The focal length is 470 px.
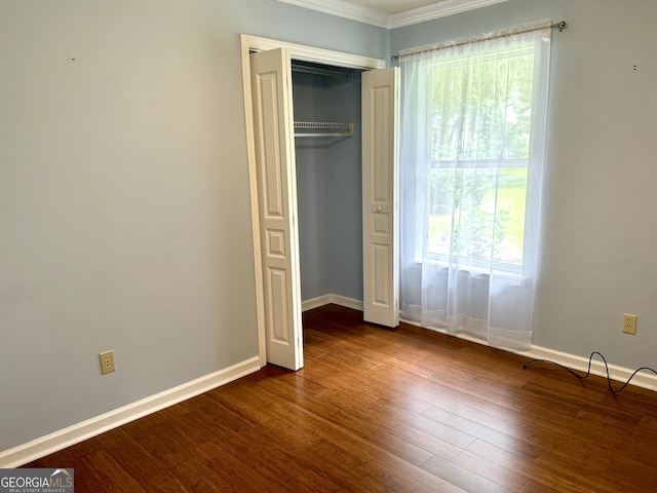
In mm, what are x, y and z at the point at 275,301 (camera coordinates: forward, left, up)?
(3305, 375, -389)

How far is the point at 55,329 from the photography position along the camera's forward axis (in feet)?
7.91

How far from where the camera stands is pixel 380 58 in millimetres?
3971

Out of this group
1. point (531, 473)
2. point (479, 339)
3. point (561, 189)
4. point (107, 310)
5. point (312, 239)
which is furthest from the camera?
point (312, 239)

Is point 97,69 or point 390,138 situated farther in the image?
point 390,138

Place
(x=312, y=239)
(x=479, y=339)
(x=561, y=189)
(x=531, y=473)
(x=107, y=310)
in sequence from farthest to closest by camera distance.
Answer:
(x=312, y=239) → (x=479, y=339) → (x=561, y=189) → (x=107, y=310) → (x=531, y=473)

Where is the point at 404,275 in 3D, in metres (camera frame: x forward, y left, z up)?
(4.17, -0.68, -0.26)

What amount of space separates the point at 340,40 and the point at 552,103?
5.34 feet

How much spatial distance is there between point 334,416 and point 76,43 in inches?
95.1

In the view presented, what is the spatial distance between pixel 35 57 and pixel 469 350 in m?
3.30

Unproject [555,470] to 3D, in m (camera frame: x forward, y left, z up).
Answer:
(2.20, -1.07, -1.06)

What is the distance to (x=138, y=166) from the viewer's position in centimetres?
262

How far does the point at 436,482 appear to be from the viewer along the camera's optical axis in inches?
84.4

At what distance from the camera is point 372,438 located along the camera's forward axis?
2498mm

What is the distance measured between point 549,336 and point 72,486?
3.04 meters

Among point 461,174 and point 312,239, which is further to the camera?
point 312,239

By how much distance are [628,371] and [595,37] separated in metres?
2.10

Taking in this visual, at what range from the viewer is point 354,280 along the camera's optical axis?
4.63 meters

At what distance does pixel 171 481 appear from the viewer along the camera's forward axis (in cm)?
221

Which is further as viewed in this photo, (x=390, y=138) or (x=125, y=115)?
(x=390, y=138)

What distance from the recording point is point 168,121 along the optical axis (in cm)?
272

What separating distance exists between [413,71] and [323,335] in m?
2.30

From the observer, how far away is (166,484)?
2.20m
